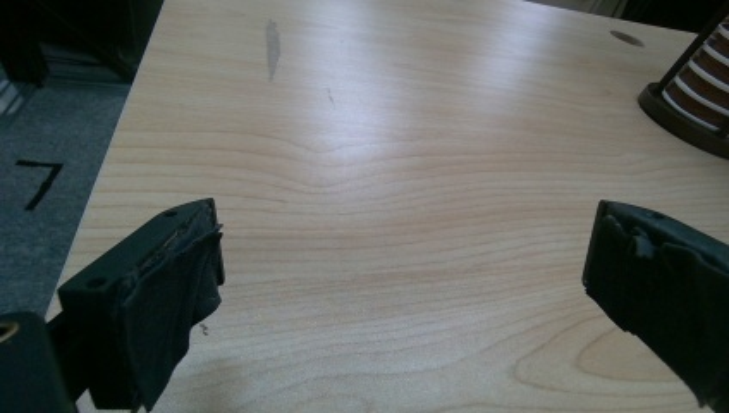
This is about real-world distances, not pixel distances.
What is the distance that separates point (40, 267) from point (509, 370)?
960mm

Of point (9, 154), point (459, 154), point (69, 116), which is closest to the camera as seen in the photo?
point (459, 154)

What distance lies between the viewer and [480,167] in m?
0.212

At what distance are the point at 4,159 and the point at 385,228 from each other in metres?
1.198

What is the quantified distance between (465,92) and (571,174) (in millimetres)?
96

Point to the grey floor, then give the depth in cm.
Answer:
(54, 145), 99.5 cm

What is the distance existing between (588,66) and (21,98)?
1435 millimetres

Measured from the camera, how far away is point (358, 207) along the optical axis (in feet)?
0.557

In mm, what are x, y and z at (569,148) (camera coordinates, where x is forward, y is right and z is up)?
(252, 139, 39)

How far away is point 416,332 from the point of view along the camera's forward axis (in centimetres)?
13.3

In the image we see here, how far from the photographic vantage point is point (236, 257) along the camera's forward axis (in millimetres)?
138

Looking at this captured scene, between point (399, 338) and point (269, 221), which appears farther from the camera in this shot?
point (269, 221)

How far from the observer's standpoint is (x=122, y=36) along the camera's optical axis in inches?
50.72

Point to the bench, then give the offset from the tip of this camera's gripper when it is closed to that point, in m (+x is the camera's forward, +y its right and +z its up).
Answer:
(387, 172), offset (0.077, 0.002, 0.025)

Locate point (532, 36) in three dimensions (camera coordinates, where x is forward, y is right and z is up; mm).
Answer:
(410, 185, 188)

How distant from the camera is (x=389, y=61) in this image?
0.932 feet

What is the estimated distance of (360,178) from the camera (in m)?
0.184

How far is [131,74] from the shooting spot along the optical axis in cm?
126.1

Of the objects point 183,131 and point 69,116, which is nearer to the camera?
point 183,131
